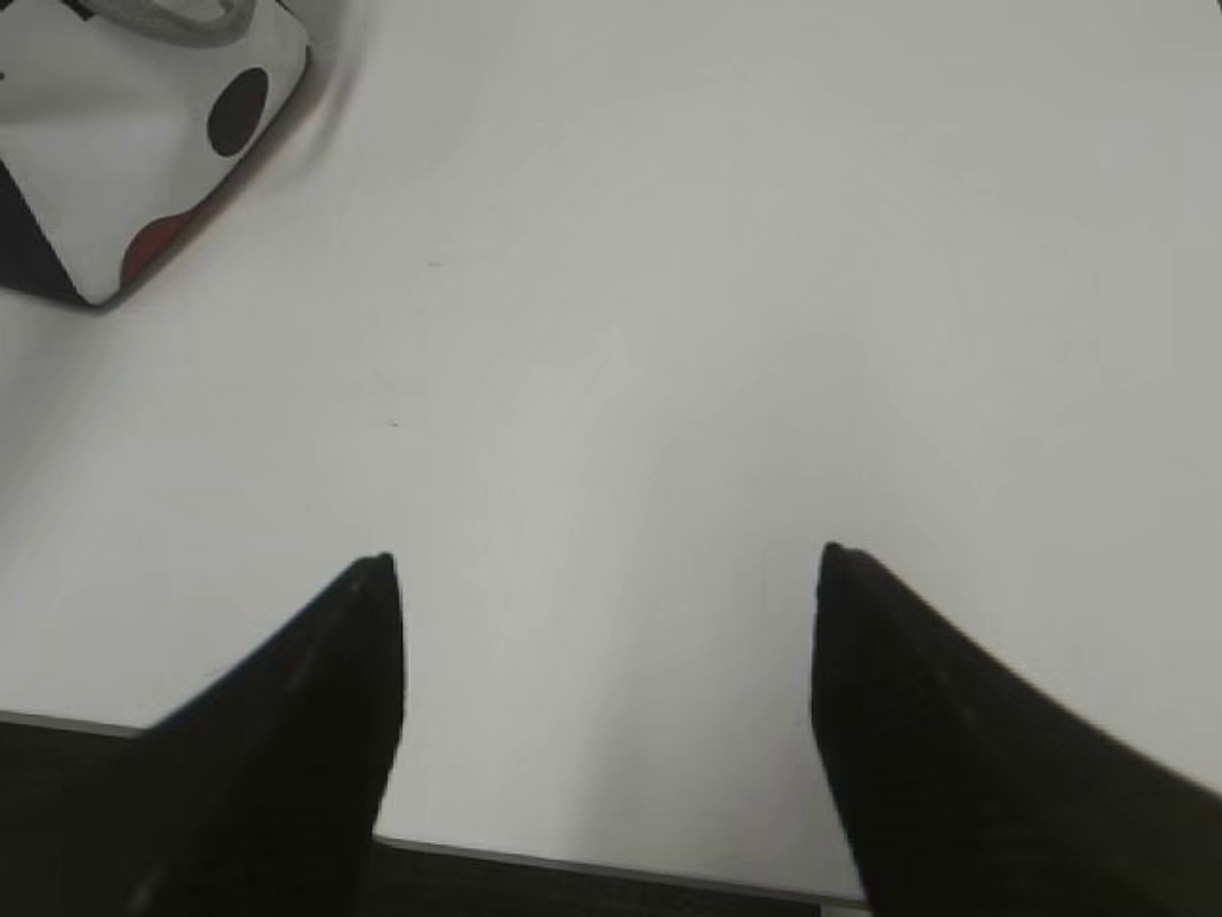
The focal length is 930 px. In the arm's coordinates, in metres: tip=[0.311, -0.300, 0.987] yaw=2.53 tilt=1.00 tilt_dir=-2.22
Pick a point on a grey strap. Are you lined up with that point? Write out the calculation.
Grey strap: pixel (193, 37)
Spot straight below the gripper: (556, 875)
Offset right in the picture ~ -0.163 m
Offset up in the picture ~ 0.321 m
Picture right, in the arm's axes = (cos(yaw), sin(yaw)) = (cos(2.53), sin(2.53)) = (-0.819, 0.574)
Picture up, in the arm's axes = (-sin(yaw), cos(yaw)) = (-0.574, -0.819)
Move = offset right * picture right + offset up * picture up = -0.163 * (-0.819, 0.574) + 0.321 * (-0.574, -0.819) = (-0.051, -0.356) m
New position = tip + move = (0.311, -0.300) + (-0.051, -0.356) = (0.260, -0.656) m
Length of the move = sqrt((-0.051)**2 + (-0.356)**2) = 0.360 m
Lined up (within 0.02 m)? 0.360 >= 0.02, so no
